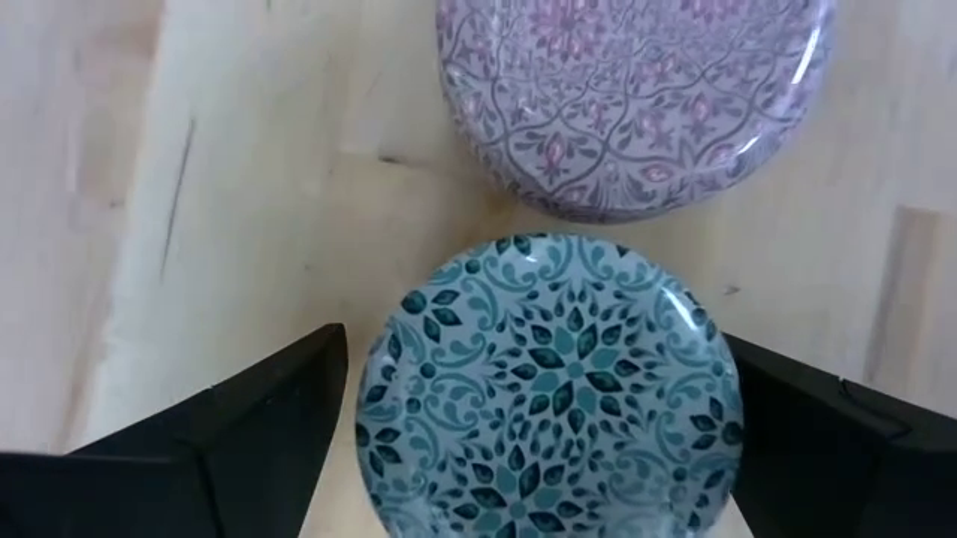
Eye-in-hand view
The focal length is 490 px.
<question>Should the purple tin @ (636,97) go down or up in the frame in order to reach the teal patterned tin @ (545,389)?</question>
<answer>down</answer>
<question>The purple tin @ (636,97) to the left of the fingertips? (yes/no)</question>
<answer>no</answer>
